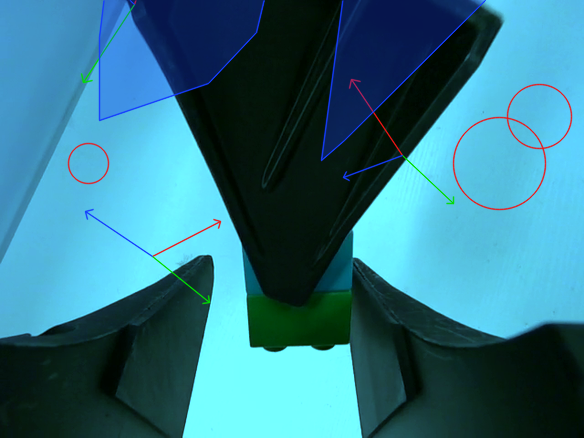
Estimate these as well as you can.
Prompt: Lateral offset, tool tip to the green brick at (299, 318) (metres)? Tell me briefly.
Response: 0.009 m right.

